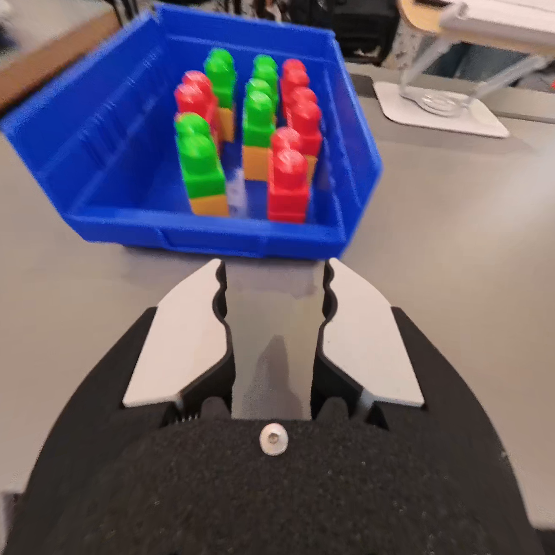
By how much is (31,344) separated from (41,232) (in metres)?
0.111

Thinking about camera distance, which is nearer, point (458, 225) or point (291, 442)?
point (291, 442)

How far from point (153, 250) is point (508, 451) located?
0.309 metres

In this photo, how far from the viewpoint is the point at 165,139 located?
0.936 feet

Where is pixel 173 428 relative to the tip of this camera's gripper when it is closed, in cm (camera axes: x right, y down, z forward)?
(-2.2, 4.2, -9.3)

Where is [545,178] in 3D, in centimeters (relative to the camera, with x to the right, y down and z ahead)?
(40.3, -14.9, 35.0)

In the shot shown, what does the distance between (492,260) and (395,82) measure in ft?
1.572

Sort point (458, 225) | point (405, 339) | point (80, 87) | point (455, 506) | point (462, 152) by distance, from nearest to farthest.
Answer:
point (455, 506)
point (405, 339)
point (80, 87)
point (458, 225)
point (462, 152)

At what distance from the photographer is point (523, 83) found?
9.308ft

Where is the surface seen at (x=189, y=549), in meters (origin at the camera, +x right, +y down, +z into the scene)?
(-0.014, 0.042, 0.036)

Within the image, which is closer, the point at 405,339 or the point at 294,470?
the point at 294,470

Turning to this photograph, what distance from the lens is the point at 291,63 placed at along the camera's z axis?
279 mm

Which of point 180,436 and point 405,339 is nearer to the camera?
point 180,436

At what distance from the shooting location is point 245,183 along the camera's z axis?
0.901 ft

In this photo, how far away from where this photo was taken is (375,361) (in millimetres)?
70

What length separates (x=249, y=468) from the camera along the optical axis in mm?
45

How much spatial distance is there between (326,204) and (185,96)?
16.2cm

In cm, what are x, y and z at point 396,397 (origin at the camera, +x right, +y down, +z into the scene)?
(3.1, 3.1, 6.0)

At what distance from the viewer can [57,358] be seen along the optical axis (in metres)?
0.161

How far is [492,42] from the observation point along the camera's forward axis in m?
0.300

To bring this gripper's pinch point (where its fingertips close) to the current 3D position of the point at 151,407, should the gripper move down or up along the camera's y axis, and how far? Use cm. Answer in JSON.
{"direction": "down", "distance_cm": 4.2}

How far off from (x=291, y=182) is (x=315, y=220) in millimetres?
79

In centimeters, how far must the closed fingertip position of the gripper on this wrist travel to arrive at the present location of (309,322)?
7.3

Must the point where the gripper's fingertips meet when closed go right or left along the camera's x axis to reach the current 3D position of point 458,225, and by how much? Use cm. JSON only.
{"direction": "right", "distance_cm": 21.4}

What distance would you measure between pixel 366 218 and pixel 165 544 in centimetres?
28.1

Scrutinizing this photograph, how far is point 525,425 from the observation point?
0.543ft

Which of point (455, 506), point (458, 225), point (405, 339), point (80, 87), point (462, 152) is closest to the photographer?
point (455, 506)
